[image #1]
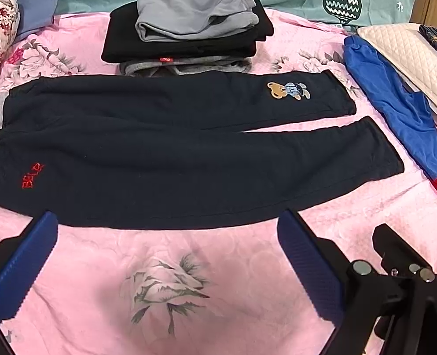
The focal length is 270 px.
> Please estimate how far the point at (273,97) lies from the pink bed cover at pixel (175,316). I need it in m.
0.37
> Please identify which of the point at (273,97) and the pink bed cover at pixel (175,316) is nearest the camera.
pink bed cover at pixel (175,316)
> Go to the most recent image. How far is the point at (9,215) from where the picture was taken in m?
0.26
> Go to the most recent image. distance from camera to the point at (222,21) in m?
0.39
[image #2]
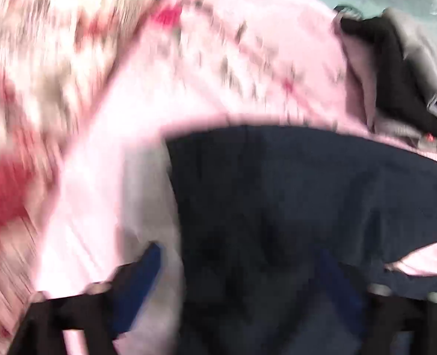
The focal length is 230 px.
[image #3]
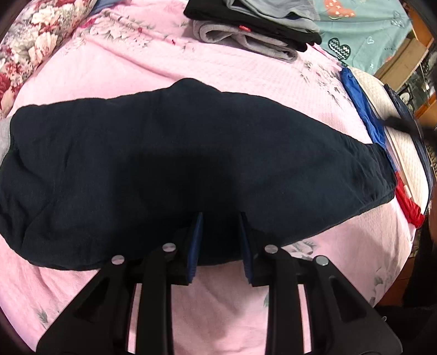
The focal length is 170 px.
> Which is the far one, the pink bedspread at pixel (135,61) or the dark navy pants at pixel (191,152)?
pink bedspread
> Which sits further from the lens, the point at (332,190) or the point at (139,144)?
point at (332,190)
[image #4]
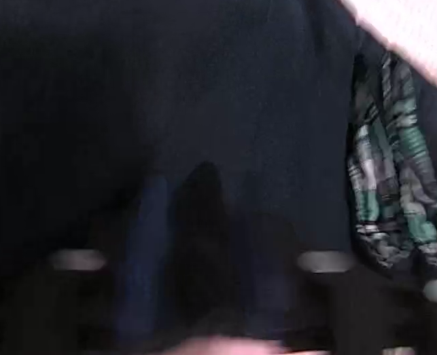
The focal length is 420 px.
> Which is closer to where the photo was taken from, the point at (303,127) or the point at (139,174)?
point at (139,174)
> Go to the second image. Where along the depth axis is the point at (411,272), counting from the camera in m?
0.18
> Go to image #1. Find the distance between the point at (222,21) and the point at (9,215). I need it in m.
0.43
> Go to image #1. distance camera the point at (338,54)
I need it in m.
0.60
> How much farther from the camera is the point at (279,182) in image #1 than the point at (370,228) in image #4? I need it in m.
0.16
